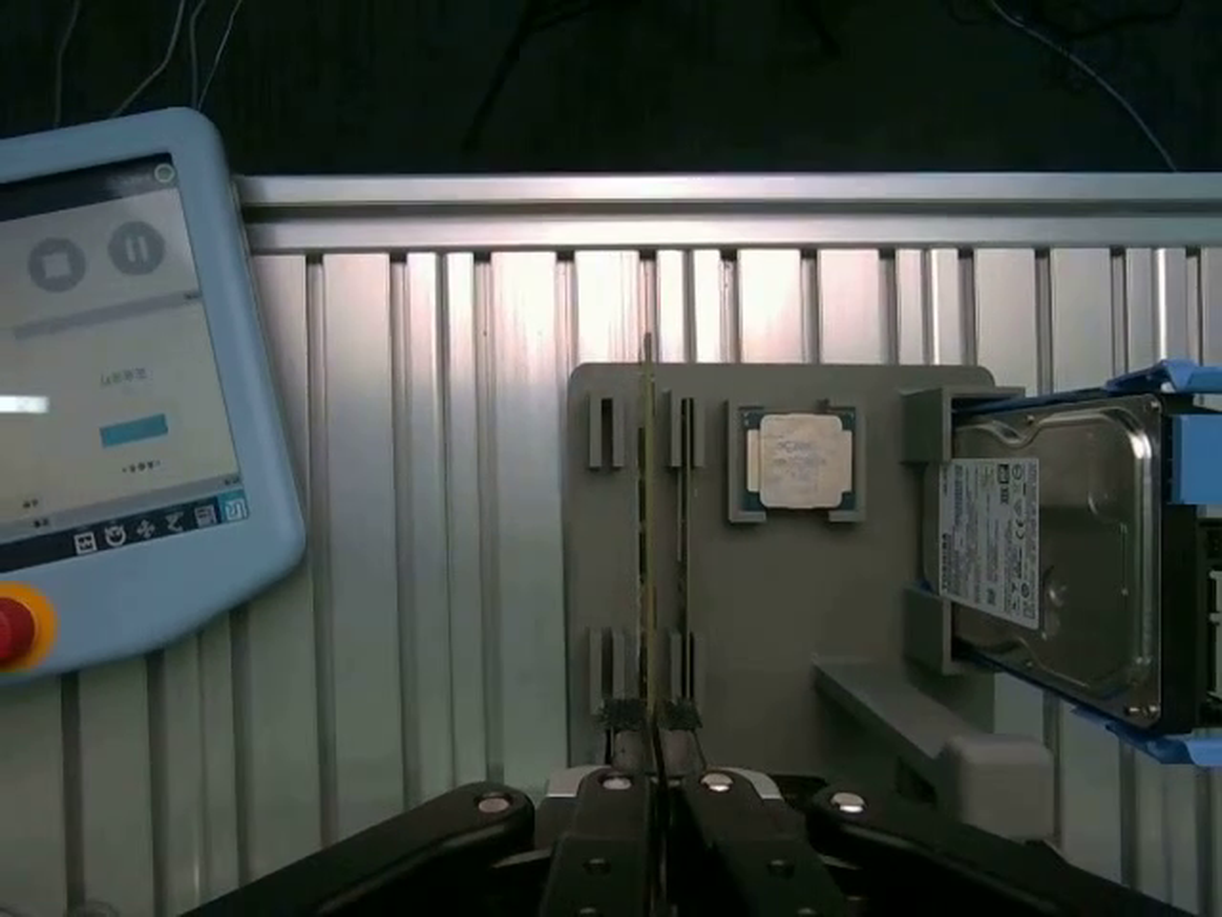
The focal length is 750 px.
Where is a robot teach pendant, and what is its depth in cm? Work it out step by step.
Location: (113, 365)
Edge pixels: (152, 113), (152, 650)
Span in the image = 650 - 113 = 537 px
Real span ~ 23.2 cm
Distance from the camera = focal length * real span / span in the image = 750 * 23.2 / 537 = 32.4 cm
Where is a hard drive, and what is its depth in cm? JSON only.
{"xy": [1049, 554], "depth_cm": 26.0}
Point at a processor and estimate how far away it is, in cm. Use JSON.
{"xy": [799, 463], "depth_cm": 34.6}
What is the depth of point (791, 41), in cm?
122.2
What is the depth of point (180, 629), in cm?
31.5
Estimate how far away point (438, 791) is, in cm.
35.7
